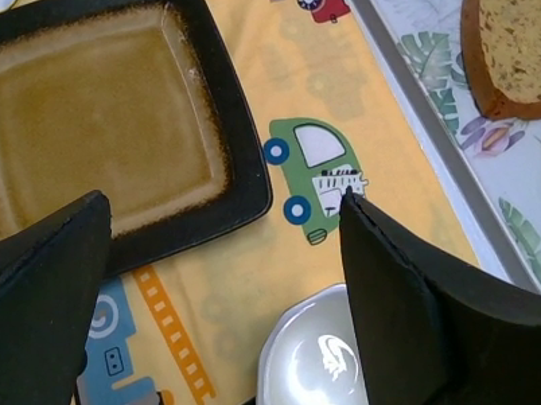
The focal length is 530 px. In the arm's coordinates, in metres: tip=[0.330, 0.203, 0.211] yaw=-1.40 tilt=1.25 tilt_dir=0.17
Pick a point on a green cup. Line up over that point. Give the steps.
Green cup: at (316, 381)
Where the gripper would land: (229, 282)
Gap right in the image ≈ 0.052 m
Gap up in the image ≈ -0.057 m
Image right, in the arm's axes = (cos(yaw), sin(yaw)) = (cos(-1.40), sin(-1.40)) = (0.170, -0.985)
Image up, in the arm's axes = (-sin(yaw), cos(yaw)) = (0.985, 0.170)
Move = gap right × image right + gap up × image up = 0.052 × (0.170, -0.985) + (-0.057) × (0.985, 0.170) = (-0.047, -0.061) m
Target = tip + move = (0.330, 0.203) + (-0.047, -0.061) = (0.283, 0.142) m
Distance to move = √((-0.047)² + (-0.061)²) = 0.077 m
Already lined up (within 0.02 m)? 0.077 ≥ 0.02, so no
